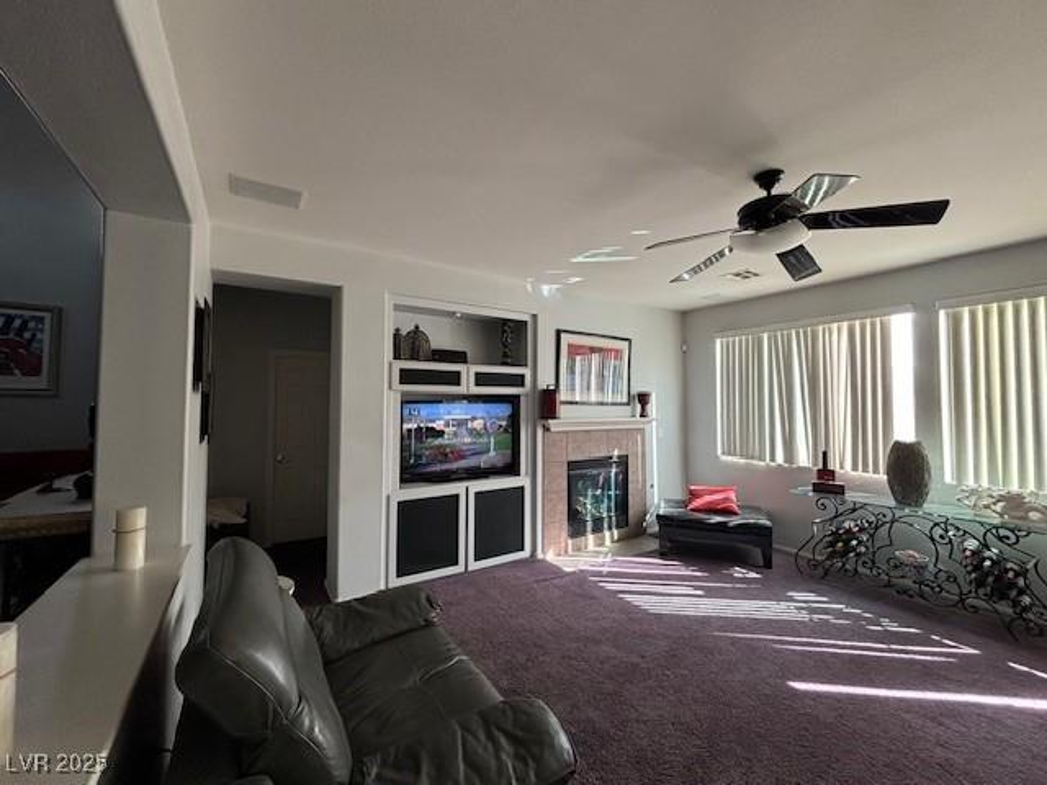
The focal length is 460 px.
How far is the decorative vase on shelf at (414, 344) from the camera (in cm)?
377.9
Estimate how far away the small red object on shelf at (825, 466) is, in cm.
398.8
